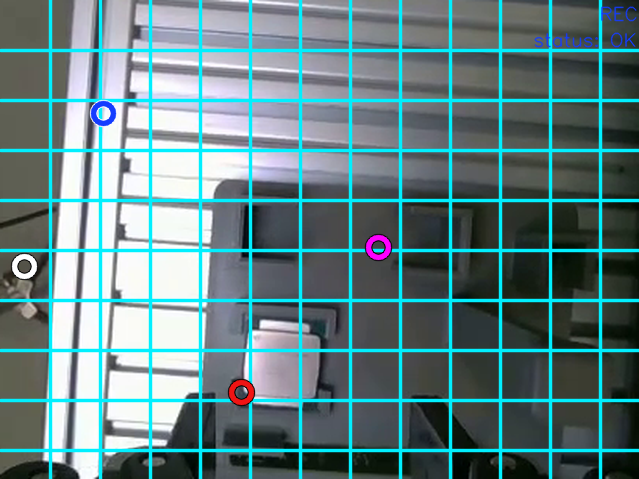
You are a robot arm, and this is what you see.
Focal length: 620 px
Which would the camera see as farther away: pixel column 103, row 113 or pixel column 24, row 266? Pixel column 24, row 266
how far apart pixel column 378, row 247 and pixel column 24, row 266 100.4 cm
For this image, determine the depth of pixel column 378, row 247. 36.9 cm
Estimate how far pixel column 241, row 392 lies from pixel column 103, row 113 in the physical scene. 18.3 cm
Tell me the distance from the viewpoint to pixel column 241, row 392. 35.5 cm
